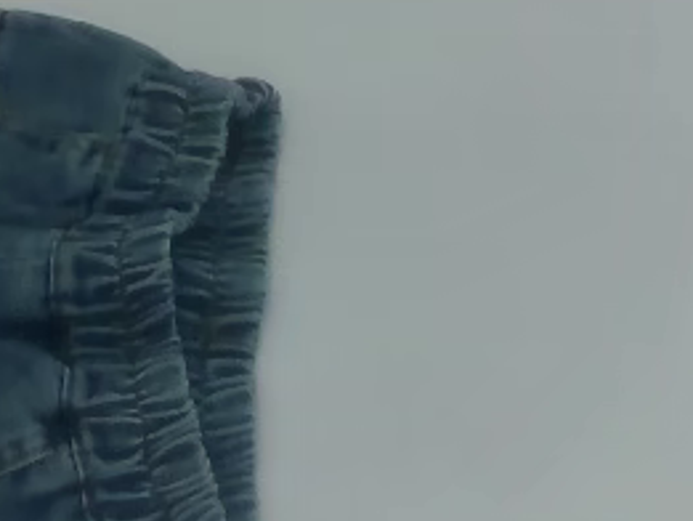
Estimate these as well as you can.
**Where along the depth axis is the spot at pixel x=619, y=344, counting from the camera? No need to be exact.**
Depth: 21 inches.

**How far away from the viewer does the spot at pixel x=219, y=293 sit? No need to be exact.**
Around 22 inches.

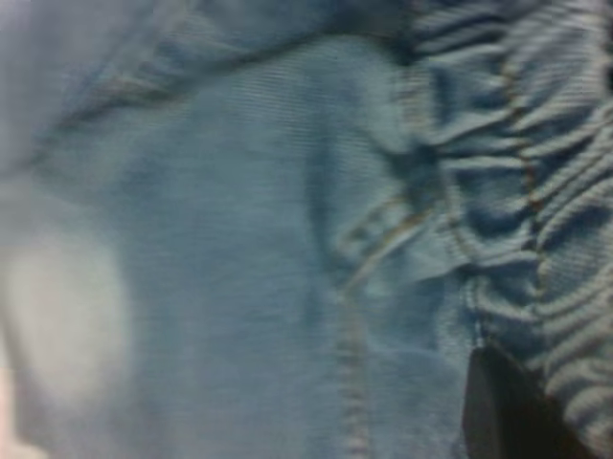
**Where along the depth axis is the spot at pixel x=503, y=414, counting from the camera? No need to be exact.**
Depth: 4 inches.

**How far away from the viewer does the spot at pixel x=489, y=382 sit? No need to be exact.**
Around 4 inches.

